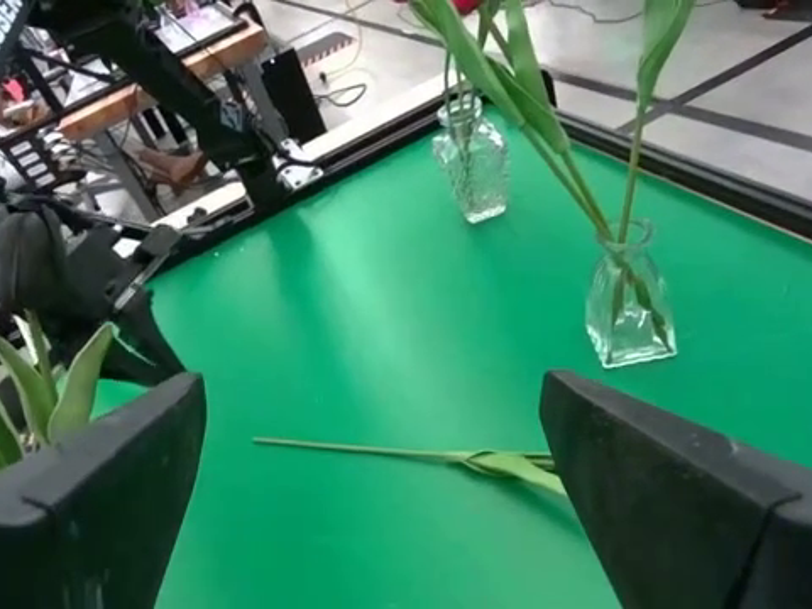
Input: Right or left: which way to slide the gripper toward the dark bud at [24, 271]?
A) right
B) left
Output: B) left
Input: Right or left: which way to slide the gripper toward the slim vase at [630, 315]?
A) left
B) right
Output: B) right
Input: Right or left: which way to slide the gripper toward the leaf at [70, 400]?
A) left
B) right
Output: A) left
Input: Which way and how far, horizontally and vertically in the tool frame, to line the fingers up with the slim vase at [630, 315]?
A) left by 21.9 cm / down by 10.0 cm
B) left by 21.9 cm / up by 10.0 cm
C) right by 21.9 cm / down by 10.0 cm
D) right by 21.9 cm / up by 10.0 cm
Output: C) right by 21.9 cm / down by 10.0 cm
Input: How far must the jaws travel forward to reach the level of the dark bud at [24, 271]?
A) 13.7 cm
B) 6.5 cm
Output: A) 13.7 cm
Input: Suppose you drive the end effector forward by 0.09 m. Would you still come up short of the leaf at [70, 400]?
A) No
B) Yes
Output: B) Yes
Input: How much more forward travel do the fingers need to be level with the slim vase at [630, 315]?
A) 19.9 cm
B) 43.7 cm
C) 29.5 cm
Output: C) 29.5 cm
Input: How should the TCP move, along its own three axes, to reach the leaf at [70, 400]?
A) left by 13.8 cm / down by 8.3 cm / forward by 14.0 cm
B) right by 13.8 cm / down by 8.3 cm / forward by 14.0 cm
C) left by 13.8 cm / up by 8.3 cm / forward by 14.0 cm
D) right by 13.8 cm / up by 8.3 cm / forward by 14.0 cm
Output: A) left by 13.8 cm / down by 8.3 cm / forward by 14.0 cm
